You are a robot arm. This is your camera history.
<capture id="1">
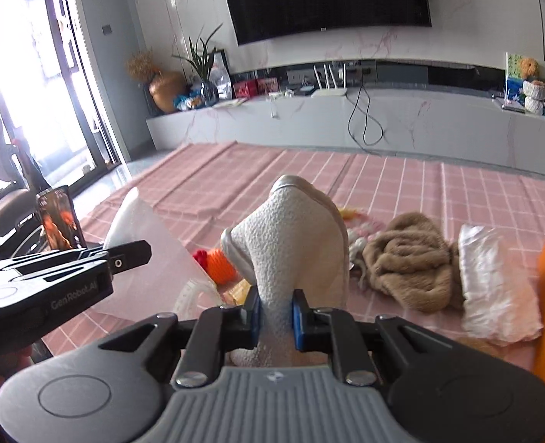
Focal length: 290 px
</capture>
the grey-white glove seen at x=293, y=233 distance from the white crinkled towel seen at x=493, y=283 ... 0.199 m
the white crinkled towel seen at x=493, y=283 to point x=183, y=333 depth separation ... 0.110 m
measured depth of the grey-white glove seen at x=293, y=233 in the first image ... 0.130 m
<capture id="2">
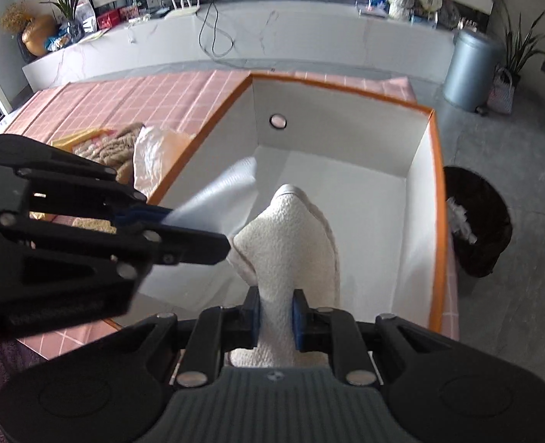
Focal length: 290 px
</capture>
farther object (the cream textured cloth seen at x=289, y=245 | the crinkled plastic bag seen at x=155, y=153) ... the crinkled plastic bag
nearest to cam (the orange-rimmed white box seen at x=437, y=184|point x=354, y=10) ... the orange-rimmed white box seen at x=437, y=184
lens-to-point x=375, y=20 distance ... 1.080 m
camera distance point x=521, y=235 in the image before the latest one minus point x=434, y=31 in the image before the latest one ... -0.814 m
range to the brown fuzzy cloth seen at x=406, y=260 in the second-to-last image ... 0.235 m
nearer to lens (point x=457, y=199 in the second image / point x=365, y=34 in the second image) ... point x=457, y=199 in the second image
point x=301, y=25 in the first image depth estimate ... 1.367 m
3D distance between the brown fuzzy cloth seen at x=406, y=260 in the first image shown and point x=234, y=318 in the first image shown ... 0.196 m
